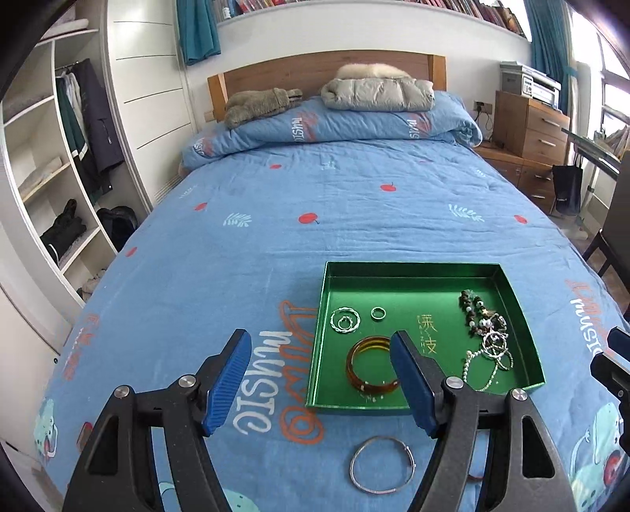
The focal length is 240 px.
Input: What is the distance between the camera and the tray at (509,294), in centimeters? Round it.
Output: 29 centimeters
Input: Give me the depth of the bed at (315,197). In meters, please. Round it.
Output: 0.62 meters
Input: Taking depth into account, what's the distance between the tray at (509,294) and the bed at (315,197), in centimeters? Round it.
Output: 50 centimeters
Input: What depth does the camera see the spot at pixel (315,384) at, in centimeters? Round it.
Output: 26 centimeters
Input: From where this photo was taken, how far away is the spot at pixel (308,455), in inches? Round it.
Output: 8 inches
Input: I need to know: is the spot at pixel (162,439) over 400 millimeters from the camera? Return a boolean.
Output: false
